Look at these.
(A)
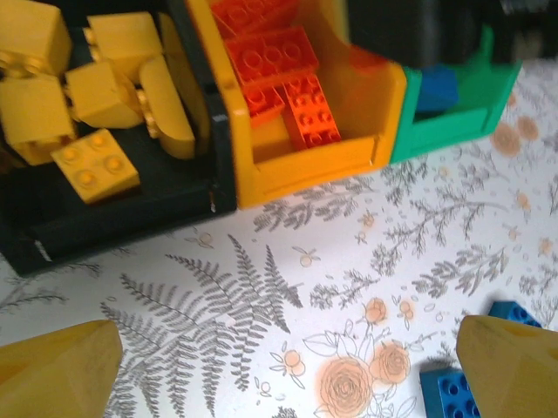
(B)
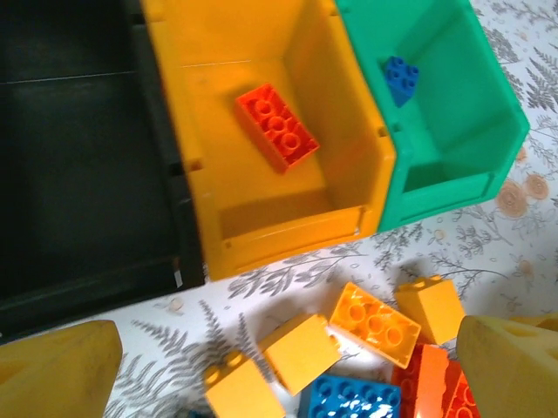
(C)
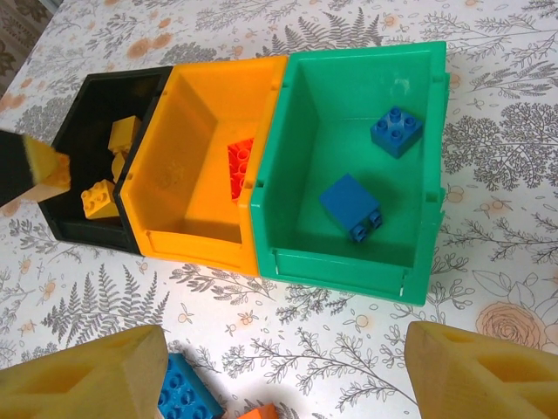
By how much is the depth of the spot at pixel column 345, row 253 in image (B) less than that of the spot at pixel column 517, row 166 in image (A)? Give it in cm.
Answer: 7.6 cm.
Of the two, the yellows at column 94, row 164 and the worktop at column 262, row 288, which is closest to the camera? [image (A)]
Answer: The yellows.
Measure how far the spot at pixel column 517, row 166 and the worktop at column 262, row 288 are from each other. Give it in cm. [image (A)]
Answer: About 29.0 cm.
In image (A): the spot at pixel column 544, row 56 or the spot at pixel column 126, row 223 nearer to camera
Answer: The spot at pixel column 544, row 56.
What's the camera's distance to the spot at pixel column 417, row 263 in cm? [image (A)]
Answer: About 27.6 cm.
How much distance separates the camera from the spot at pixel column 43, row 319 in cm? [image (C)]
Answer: About 36.1 cm.
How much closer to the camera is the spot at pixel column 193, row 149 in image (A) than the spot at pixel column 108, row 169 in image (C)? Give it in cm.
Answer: 17.3 cm.
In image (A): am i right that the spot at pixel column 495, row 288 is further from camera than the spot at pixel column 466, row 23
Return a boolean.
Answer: True
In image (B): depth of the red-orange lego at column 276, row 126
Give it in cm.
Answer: About 25.6 cm.
